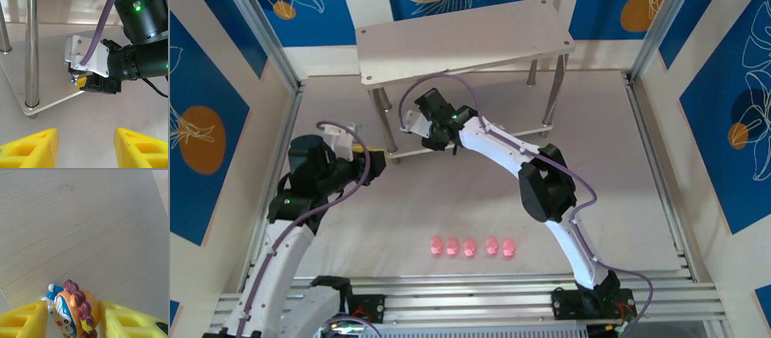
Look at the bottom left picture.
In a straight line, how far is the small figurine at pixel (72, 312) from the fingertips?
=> It measures 1.8 cm.
